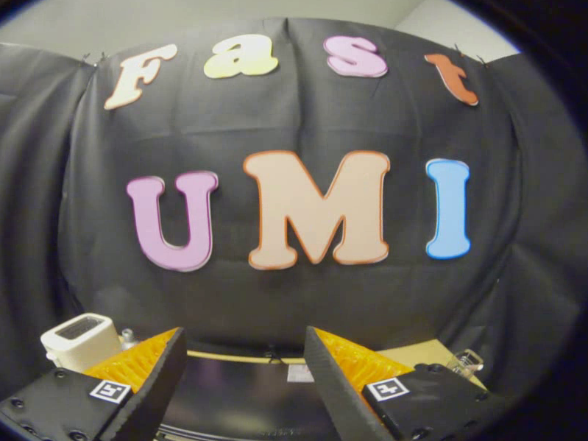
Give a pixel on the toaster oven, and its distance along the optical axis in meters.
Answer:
[246, 403], 0.328 meters

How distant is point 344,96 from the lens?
573 millimetres

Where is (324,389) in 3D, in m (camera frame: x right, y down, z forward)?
(0.020, 0.095, 0.092)

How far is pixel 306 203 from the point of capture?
575 millimetres

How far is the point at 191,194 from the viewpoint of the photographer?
58.3 centimetres

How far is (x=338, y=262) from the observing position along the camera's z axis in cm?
59.5

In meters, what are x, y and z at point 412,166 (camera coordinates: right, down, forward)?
(0.323, -0.169, 0.580)

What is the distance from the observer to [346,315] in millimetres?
606

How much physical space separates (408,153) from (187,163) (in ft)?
1.950

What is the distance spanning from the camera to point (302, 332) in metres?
0.610

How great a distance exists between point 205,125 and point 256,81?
8.31 inches

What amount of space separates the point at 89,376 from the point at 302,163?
58.3 cm

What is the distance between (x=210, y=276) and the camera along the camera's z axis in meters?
0.600

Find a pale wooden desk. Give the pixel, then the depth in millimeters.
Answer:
[422, 353], 559 millimeters

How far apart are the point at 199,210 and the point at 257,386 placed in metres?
0.503

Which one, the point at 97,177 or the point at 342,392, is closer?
the point at 342,392

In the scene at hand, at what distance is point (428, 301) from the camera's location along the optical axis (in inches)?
23.75

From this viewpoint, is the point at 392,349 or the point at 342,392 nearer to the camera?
the point at 342,392

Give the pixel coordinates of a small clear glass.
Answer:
(465, 362)
